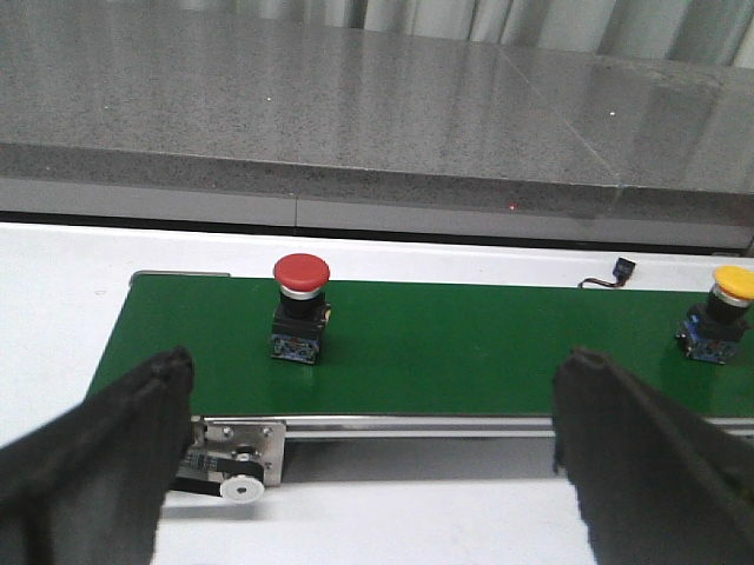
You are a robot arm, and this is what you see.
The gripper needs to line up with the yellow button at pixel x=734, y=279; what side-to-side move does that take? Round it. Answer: 11 inches to the right
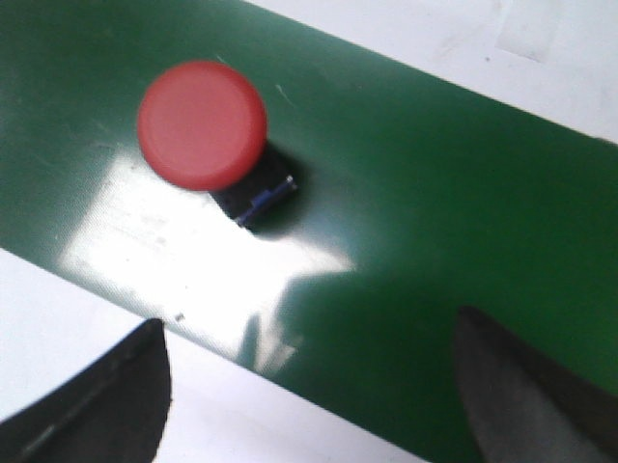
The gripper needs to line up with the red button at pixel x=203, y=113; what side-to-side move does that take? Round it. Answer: 1 inch to the left
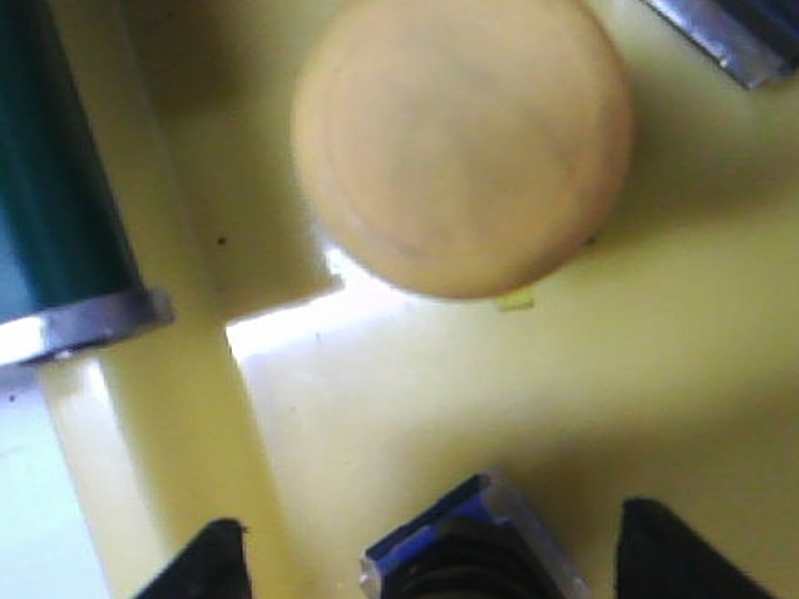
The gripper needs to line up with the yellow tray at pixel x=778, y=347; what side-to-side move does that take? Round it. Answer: 3 inches to the right
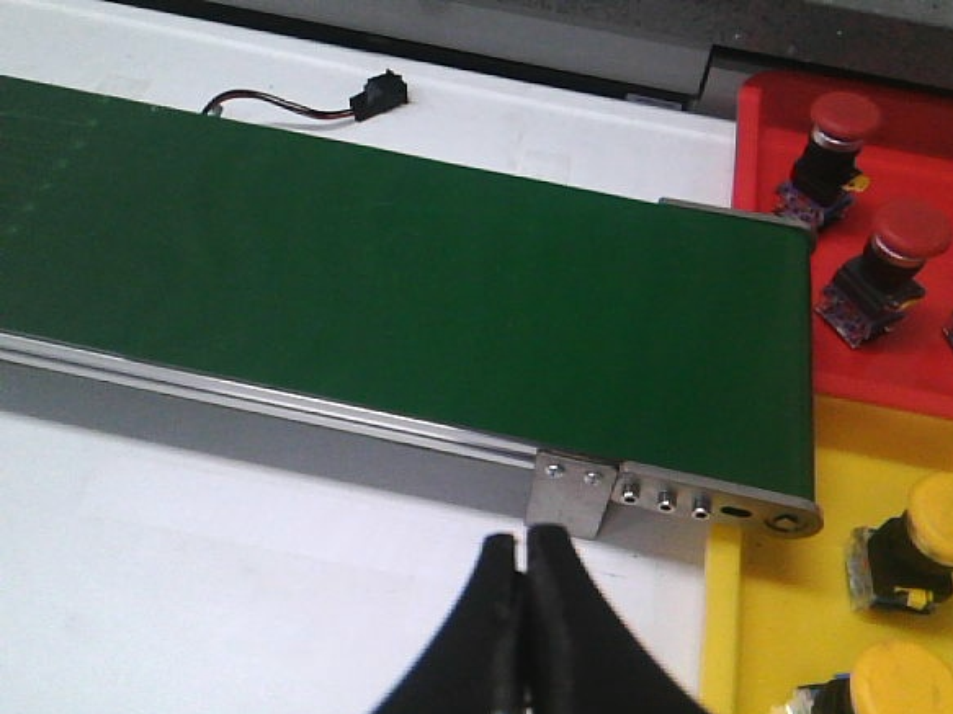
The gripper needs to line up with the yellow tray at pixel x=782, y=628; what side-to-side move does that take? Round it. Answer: 4 inches to the right
